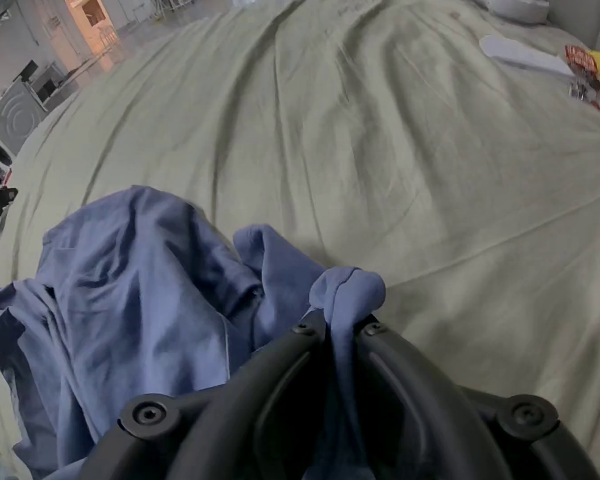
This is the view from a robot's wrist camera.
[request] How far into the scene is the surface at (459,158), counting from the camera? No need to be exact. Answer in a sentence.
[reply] I'd estimate 0.16 m.
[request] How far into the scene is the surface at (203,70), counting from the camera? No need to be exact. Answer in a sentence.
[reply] I'd estimate 0.30 m.
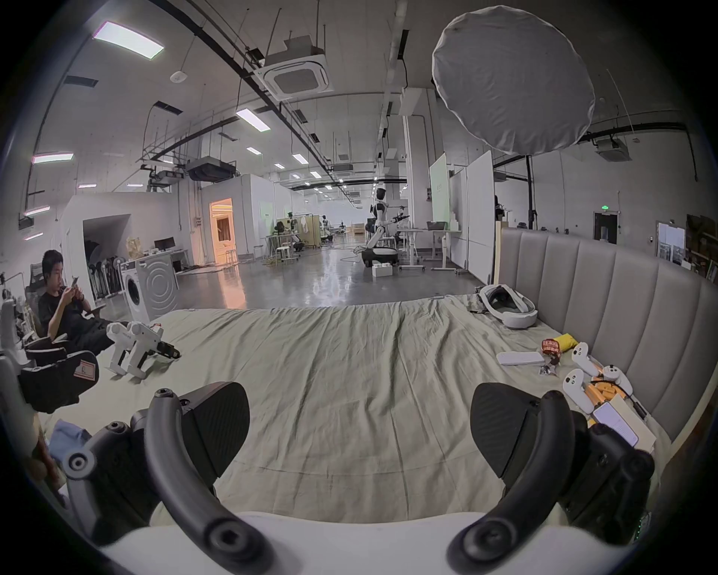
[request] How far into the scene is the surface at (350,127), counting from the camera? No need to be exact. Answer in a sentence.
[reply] I'd estimate 5.66 m.
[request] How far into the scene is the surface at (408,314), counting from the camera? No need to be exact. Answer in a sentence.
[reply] I'd estimate 0.86 m.
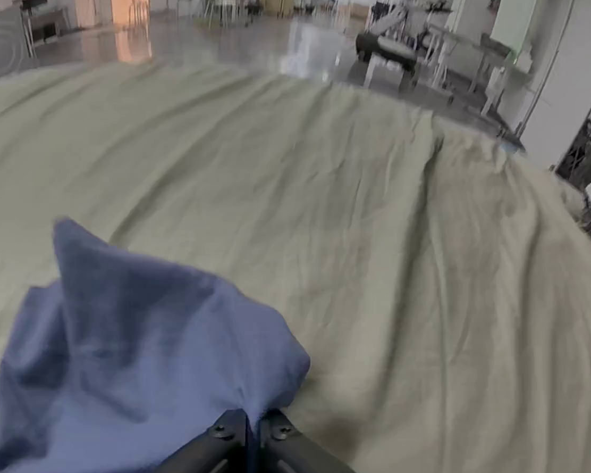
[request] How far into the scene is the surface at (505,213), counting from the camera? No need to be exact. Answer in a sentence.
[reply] I'd estimate 0.34 m.
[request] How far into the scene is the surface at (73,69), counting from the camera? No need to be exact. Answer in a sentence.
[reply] I'd estimate 0.56 m.
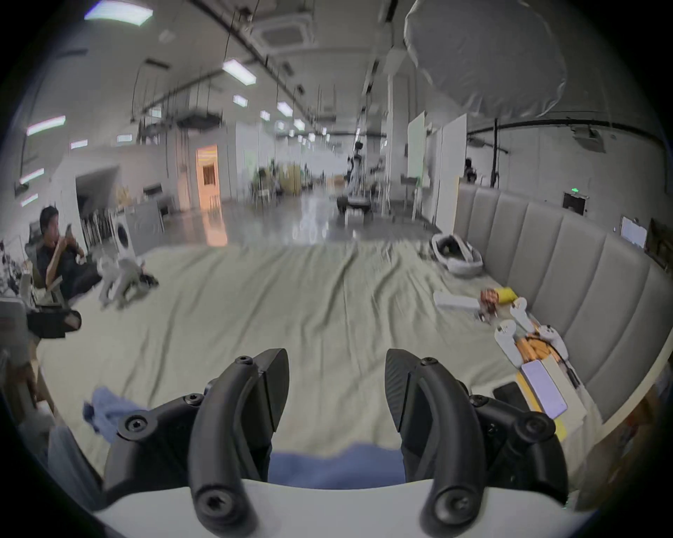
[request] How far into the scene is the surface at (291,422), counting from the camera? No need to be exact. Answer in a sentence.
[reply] I'd estimate 0.26 m.
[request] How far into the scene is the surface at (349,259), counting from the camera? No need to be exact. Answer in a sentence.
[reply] I'd estimate 0.83 m.
